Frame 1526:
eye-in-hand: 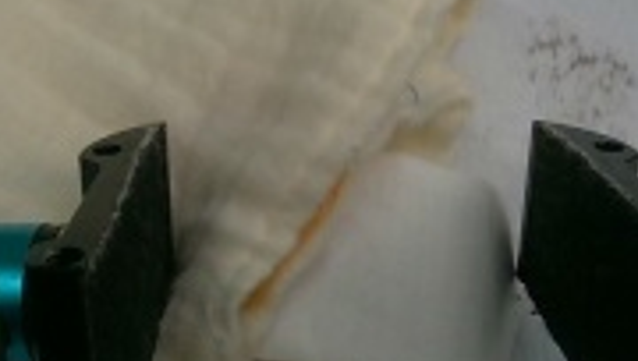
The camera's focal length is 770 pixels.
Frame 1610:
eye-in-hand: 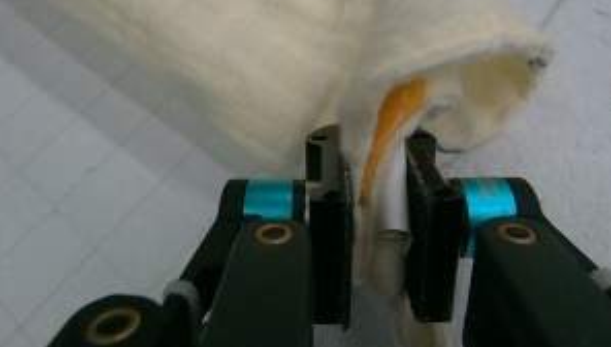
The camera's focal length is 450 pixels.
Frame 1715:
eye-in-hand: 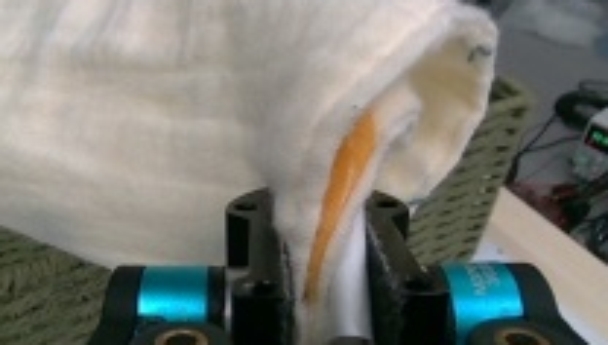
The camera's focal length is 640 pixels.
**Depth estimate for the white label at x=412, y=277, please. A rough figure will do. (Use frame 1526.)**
92 millimetres

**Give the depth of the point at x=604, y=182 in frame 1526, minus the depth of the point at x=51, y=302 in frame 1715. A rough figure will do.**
-151 millimetres

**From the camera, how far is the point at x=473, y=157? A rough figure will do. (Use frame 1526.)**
110 millimetres

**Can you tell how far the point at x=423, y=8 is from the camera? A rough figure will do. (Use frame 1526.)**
97 millimetres

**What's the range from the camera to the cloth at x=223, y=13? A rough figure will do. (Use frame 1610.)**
124 millimetres

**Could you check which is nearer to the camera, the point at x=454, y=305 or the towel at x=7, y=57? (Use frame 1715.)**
the point at x=454, y=305

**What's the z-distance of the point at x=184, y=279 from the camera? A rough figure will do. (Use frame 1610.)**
70 millimetres

